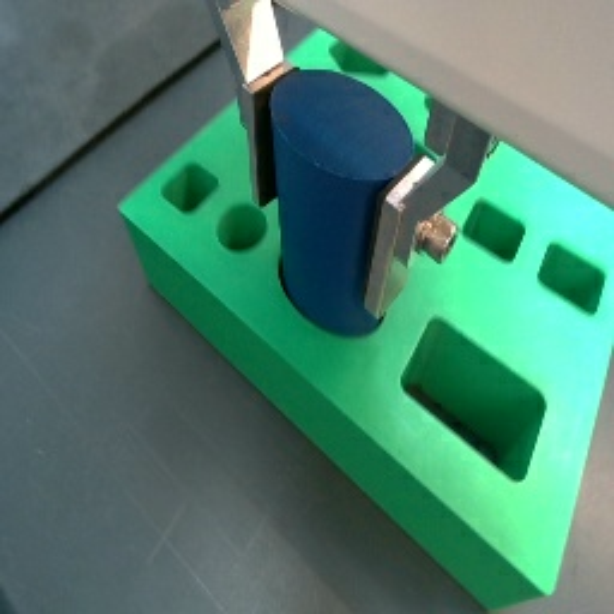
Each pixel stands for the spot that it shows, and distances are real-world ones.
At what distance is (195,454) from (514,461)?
0.153 m

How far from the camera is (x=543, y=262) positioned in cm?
20.2

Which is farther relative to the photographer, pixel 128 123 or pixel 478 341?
pixel 128 123

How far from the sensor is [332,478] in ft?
0.624

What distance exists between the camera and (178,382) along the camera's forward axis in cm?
21.5

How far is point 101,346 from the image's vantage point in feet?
0.740

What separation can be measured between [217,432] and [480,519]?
0.423ft

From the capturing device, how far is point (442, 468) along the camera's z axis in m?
0.142

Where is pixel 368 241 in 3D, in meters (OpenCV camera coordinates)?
(0.023, -0.018, 0.129)

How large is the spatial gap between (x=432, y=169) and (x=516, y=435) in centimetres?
12.6

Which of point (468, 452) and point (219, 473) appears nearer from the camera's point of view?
point (468, 452)

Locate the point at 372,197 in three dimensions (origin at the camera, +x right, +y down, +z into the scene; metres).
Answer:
(0.023, -0.026, 0.116)

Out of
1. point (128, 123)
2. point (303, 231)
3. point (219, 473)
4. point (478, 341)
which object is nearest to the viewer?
point (303, 231)

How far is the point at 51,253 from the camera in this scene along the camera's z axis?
259mm

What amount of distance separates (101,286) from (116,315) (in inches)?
0.89

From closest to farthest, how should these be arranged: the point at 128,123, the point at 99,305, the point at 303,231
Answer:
the point at 303,231 < the point at 99,305 < the point at 128,123

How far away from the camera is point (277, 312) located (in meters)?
0.175

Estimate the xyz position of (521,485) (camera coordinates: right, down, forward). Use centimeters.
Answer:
(8.3, 4.9, 13.9)

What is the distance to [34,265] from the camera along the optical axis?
254mm

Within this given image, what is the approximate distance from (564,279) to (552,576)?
0.400 feet

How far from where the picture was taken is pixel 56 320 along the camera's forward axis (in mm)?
234

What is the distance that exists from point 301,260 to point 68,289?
0.184 m

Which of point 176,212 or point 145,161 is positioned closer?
point 176,212
